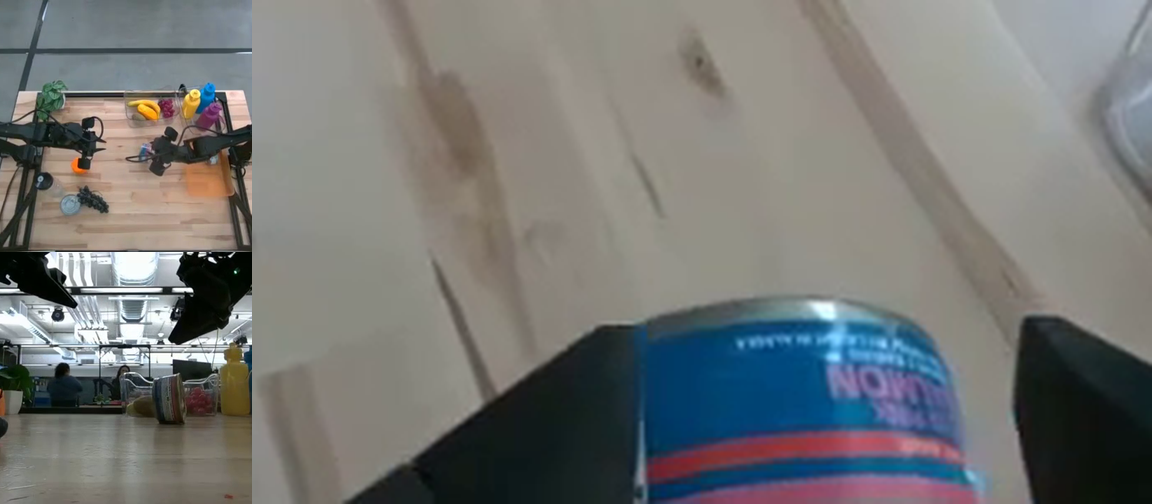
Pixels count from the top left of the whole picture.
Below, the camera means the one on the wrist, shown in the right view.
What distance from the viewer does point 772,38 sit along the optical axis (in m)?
0.301

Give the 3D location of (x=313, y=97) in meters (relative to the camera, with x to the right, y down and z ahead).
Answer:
(-0.098, -0.040, 0.277)

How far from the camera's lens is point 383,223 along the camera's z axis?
264 mm

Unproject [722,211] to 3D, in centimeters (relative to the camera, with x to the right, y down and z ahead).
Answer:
(0.5, -1.1, 27.5)

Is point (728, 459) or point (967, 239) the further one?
point (967, 239)

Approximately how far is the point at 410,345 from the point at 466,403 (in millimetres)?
19

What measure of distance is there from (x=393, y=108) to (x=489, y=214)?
40 mm

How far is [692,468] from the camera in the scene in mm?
164

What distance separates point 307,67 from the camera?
0.280 metres

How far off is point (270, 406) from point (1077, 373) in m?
0.198

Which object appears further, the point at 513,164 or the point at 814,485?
the point at 513,164

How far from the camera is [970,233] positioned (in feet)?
0.917

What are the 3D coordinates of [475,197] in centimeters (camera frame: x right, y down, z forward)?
(-5.5, -1.4, 26.9)

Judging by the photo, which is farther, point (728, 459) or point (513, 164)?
point (513, 164)

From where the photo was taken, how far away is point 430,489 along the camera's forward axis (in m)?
0.072

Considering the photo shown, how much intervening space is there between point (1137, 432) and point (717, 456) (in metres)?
0.091

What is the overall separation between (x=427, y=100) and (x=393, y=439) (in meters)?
0.089

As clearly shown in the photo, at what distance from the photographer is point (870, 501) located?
0.161 m

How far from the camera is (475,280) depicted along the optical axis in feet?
0.852

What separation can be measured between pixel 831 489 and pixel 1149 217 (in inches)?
6.66

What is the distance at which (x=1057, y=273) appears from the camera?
277mm
